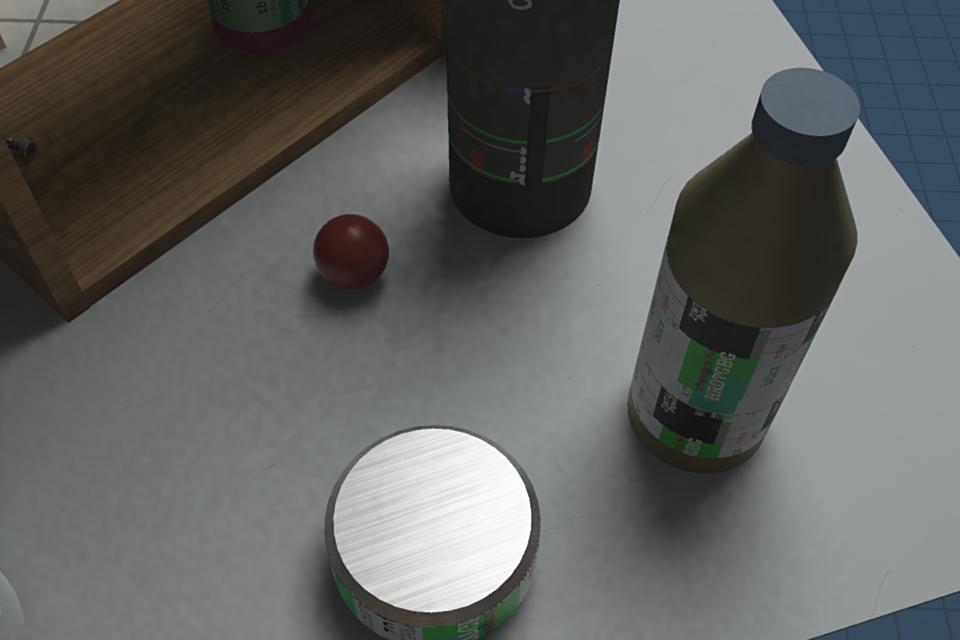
pixel (358, 52) distance from viewpoint (inches) = 23.2
distance from camera to the bottle at pixel (747, 278) (inches) = 13.5
pixel (648, 292) compared to the can at pixel (433, 534), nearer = can at pixel (433, 534)
real distance the can at pixel (433, 534) to the bottle at pixel (747, 278) (inches) = 6.1
lens-to-ball at pixel (350, 251) distance (inches) = 18.9
